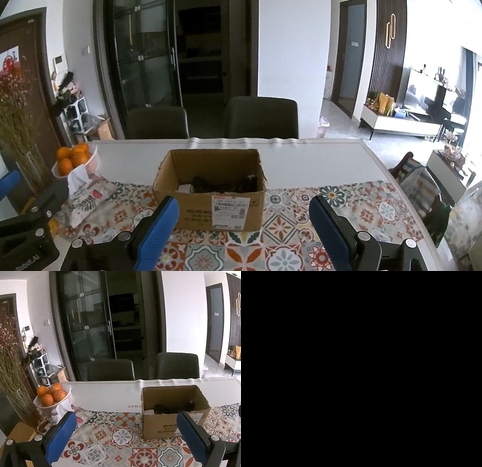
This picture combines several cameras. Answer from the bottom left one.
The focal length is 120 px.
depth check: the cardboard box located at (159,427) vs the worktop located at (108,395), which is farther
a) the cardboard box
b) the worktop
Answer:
b
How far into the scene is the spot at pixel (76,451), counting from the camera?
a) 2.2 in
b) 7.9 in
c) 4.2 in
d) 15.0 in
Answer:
d
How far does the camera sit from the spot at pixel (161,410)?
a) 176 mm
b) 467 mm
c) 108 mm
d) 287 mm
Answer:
b
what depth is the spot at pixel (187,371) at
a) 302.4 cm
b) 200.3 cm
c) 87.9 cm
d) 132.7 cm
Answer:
c
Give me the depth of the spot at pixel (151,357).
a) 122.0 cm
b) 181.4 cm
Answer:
b
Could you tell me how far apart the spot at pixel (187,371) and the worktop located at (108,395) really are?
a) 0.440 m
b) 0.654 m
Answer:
b
